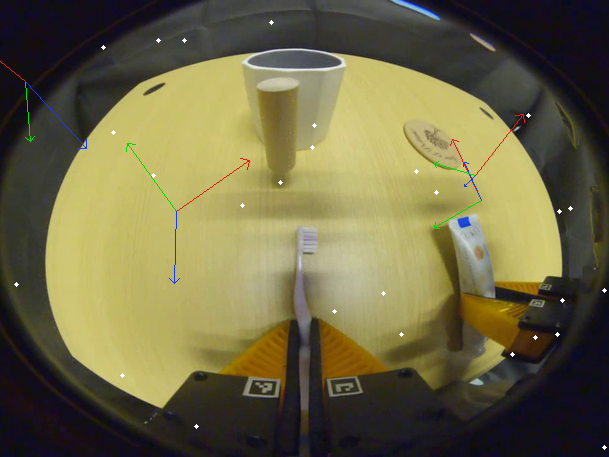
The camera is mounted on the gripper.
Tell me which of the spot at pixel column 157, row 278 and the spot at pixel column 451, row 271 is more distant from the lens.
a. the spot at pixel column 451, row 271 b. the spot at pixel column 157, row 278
a
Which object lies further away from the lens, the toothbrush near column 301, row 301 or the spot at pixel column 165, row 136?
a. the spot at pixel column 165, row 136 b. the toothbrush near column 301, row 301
a
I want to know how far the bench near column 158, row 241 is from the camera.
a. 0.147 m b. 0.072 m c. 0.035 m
a
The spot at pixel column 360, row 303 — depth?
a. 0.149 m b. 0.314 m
a
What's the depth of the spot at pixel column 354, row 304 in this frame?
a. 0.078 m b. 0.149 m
b
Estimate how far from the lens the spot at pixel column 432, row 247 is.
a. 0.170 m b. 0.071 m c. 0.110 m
a
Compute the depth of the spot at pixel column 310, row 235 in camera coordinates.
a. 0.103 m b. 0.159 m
b
